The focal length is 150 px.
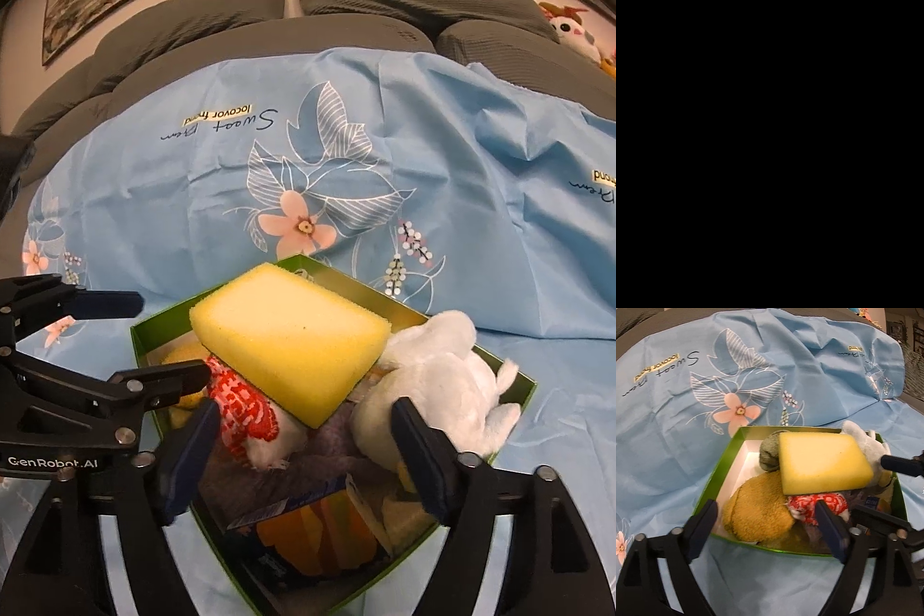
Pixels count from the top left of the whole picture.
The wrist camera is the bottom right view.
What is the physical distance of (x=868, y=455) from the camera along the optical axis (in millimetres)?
146

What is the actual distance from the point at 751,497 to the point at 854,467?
5.26 inches

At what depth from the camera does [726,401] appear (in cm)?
23.3

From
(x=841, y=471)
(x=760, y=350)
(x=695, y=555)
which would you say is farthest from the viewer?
(x=760, y=350)

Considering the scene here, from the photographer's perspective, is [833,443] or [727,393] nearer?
[833,443]

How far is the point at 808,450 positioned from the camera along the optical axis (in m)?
0.137

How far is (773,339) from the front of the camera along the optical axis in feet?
0.717

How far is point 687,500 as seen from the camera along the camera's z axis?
26.4 cm

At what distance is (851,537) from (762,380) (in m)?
0.264

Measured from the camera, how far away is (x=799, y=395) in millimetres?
315

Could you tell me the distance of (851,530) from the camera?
0.071 m

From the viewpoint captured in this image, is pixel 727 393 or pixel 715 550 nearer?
pixel 715 550

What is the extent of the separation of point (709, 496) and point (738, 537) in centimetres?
7.8

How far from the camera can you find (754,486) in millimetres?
206

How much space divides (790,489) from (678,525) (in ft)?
0.831

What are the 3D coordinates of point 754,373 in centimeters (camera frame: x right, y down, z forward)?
(-2.8, -16.1, 22.9)

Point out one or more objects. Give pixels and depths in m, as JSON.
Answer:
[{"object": "green box", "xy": [718, 478], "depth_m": 0.219}, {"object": "tan terry plush", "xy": [758, 511], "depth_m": 0.166}, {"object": "yellow sponge", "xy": [822, 464], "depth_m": 0.127}, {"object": "light blue floral sheet", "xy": [672, 426], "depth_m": 0.214}]

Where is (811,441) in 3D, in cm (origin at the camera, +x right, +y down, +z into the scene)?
(4.3, -2.1, 14.4)
